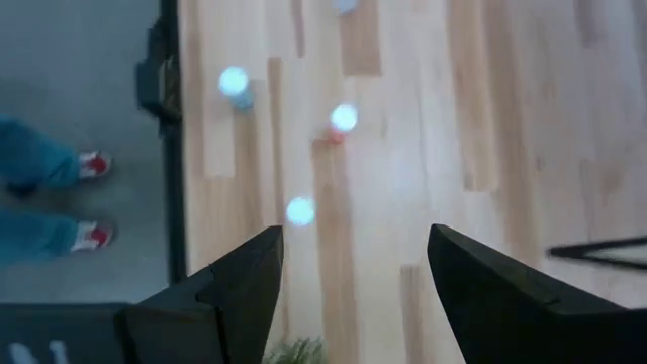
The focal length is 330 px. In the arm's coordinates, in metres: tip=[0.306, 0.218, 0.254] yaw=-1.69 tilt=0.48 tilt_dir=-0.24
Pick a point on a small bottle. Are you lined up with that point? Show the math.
Small bottle: at (235, 80)
Spot straight below the gripper: (321, 228)
Error right in the image ~ -0.088 m
Error up in the image ~ 0.141 m
Image right, in the arm's axes = (cos(yaw), sin(yaw)) = (cos(-1.69), sin(-1.69)) = (-0.119, -0.993)
Image up, in the arm's axes = (-sin(yaw), cos(yaw)) = (0.993, -0.119)
Move = error right * image right + error up * image up = -0.088 * (-0.119, -0.993) + 0.141 * (0.993, -0.119) = (0.150, 0.071) m
Goal = tip + move = (0.306, 0.218) + (0.150, 0.071) = (0.456, 0.289) m
Length of the move = sqrt(0.150**2 + 0.071**2) = 0.166 m
Lined up (within 0.02 m)? 0.166 >= 0.02, so no
